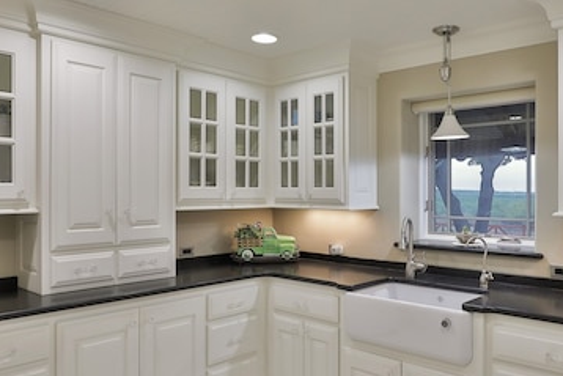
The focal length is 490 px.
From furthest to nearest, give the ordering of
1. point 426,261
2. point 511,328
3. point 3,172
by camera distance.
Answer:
point 426,261
point 3,172
point 511,328

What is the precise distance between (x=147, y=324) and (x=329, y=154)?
1.59 metres

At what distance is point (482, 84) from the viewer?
298 cm

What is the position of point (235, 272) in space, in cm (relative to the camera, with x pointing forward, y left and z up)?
(344, 29, -57)

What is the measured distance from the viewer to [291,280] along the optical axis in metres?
3.26

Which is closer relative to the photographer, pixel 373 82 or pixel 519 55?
pixel 519 55

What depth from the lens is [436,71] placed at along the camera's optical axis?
10.6ft

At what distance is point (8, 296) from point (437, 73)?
2824mm

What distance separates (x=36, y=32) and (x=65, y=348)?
1.62m

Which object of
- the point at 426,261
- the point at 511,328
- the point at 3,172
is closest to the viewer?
the point at 511,328

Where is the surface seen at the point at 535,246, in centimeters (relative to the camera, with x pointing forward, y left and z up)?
(272, -149, -34)

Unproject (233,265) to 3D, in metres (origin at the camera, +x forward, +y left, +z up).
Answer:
(3.83, 0.34, -0.58)

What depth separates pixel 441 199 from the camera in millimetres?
3461

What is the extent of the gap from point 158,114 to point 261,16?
0.89 m

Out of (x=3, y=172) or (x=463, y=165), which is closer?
(x=3, y=172)

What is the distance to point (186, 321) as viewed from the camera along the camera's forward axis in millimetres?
3045

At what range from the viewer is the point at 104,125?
2981 mm

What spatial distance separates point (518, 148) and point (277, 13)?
68.1 inches

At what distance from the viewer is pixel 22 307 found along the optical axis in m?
2.52

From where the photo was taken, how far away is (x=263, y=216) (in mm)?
4265

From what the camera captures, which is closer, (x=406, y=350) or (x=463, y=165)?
(x=406, y=350)

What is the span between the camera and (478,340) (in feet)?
7.48

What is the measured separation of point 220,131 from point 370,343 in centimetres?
181
